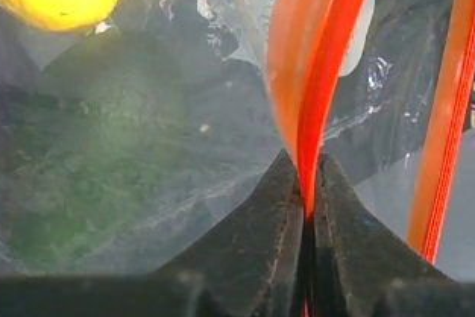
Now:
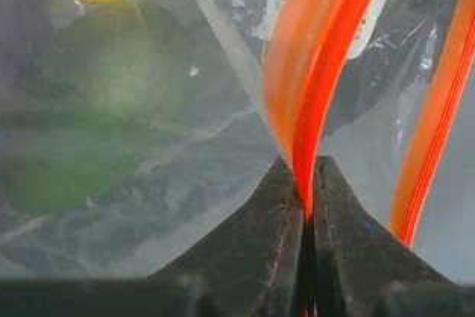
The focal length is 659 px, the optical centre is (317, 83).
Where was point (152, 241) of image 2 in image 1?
hidden
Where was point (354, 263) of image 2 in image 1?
on the gripper
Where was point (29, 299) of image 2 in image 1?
on the gripper
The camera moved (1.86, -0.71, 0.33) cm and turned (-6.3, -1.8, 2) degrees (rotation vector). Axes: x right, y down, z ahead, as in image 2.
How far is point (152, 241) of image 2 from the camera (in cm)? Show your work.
Same point in image 1: hidden, so can't triangulate
Depth by eye ≈ 39.6 cm
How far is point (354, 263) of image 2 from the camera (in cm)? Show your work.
Same point in image 1: it moves with the camera, so can't triangulate
Depth by eye ≈ 8.3 cm
